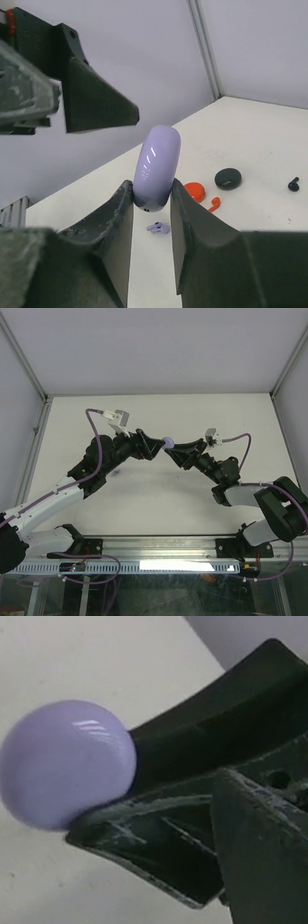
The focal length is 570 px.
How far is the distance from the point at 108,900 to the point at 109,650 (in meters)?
0.279

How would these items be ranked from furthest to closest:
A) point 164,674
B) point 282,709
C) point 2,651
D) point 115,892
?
point 164,674
point 2,651
point 115,892
point 282,709

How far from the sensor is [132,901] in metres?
0.494

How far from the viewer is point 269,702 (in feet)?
0.793

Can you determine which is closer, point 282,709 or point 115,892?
point 282,709

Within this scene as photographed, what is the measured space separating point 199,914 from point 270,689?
338 mm

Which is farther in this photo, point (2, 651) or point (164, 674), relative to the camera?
point (164, 674)

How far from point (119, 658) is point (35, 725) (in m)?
0.458

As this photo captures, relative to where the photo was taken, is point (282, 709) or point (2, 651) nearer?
point (282, 709)

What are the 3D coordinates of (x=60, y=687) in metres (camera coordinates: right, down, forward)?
(-0.092, -0.080, 0.549)

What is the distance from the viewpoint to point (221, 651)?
0.778m

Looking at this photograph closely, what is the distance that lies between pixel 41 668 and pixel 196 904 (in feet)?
1.171

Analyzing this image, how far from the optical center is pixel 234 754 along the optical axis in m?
0.241

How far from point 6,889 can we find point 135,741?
9.53 inches

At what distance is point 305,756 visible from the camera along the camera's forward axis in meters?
0.219

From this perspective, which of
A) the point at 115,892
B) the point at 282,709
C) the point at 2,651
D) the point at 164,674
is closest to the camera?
the point at 282,709

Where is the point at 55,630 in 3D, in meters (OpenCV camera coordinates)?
(-0.102, -0.147, 0.581)

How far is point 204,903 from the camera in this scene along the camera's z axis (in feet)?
0.806

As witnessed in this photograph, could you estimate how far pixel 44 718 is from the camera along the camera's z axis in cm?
18.2

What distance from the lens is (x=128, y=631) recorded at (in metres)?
0.660

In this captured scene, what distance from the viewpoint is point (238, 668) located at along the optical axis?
25.2 centimetres

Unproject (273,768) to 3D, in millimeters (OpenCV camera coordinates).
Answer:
(43, -1, 217)

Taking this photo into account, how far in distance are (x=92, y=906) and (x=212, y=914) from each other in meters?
0.133
